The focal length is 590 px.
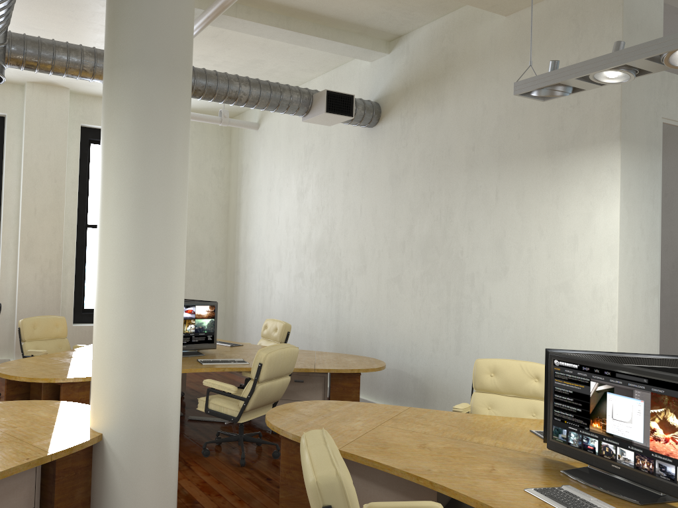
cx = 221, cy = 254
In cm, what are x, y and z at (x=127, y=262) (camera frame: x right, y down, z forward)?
(-51, 5, 320)

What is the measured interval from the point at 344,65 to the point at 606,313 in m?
4.59

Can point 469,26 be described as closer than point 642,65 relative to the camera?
No

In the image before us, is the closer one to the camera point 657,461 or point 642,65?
point 657,461

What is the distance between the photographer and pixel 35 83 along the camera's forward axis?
29.9 feet

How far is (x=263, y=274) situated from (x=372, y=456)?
659cm

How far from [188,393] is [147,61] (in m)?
5.33

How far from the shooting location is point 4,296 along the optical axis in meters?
9.13

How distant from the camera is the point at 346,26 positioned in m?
6.61

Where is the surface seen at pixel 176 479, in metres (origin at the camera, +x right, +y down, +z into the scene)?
(-0.26, 1.30, 3.38)

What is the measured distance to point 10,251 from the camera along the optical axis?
9.18 meters

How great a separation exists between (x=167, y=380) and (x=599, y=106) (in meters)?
4.10

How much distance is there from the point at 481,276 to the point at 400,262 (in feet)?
3.69

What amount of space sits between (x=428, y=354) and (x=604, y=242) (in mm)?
2159

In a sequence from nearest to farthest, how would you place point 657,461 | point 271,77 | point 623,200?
point 657,461, point 623,200, point 271,77

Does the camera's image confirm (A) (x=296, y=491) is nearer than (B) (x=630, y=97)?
Yes

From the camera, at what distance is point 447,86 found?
20.3 ft

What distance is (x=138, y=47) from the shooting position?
3223mm

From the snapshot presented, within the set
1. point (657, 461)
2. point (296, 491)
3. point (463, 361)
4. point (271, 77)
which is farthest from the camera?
point (271, 77)

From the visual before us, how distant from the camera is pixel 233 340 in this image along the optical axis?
10417mm

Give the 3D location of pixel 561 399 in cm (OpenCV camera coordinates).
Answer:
(172, 74, 297)

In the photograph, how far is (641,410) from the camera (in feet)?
8.42

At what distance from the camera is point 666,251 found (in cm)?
846
